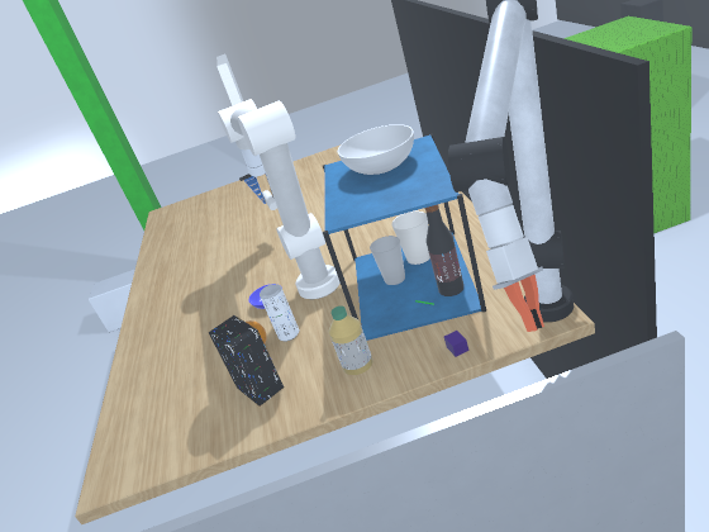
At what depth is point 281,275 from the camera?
1674 millimetres

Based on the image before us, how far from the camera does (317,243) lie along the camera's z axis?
1467mm

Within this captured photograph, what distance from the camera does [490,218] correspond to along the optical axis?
875mm

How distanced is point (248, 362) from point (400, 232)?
0.501 meters

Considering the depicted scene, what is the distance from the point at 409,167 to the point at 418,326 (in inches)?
13.83

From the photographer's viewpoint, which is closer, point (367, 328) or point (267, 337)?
point (367, 328)

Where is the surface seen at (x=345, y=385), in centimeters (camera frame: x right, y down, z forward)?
(-1.9, 24.4, 122.1)

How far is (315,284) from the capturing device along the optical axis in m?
1.515

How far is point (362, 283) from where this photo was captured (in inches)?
59.47

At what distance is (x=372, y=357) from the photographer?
1.269 m

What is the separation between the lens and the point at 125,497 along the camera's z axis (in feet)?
3.722

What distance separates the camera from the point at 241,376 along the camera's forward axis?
4.003 feet

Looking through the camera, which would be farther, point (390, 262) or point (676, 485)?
point (390, 262)

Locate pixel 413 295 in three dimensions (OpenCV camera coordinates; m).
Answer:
(0.138, 0.070, 1.404)

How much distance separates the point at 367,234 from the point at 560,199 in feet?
1.848

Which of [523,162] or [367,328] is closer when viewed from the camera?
[523,162]

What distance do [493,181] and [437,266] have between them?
0.474 meters
